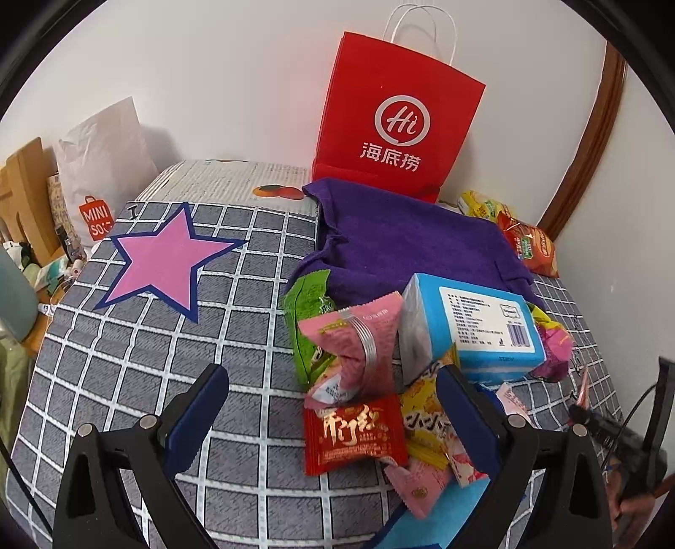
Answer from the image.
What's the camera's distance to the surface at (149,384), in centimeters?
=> Around 16.1 centimeters.
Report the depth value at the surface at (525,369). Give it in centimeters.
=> Around 21.0 centimeters.
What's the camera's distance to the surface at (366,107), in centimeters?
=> Around 29.9 centimeters.
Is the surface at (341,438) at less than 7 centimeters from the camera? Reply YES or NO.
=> NO.
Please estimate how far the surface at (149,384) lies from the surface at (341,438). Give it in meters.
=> Around 0.155 meters.
